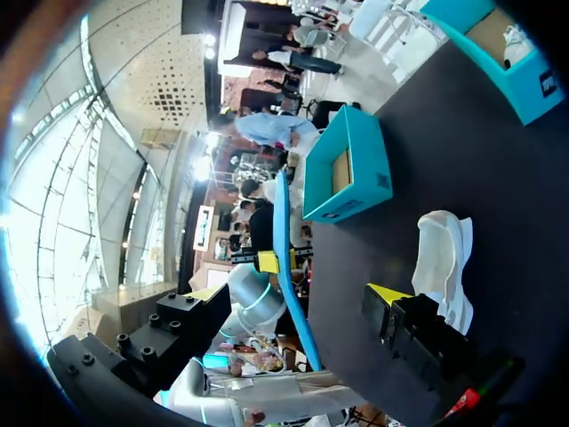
Is the spot at (x=182, y=89) farther from the camera than the spot at (x=180, y=127), or is it the other way around?

spot at (x=180, y=127)

the depth at the spot at (x=275, y=169) (centimetres)? Number only.

486

What is the distance between the camera and the spot at (x=220, y=207) (centimetres)? Number only.

680

Who is nearer to the camera, the spot at (x=148, y=141) or the spot at (x=295, y=191)?

spot at (x=295, y=191)

Given 240 centimetres, is the spot at (x=241, y=156) nearer the camera than that?

no

Checking: how far is the spot at (x=220, y=207) from the spot at (x=295, y=191) (centimetres)? Number only.

526

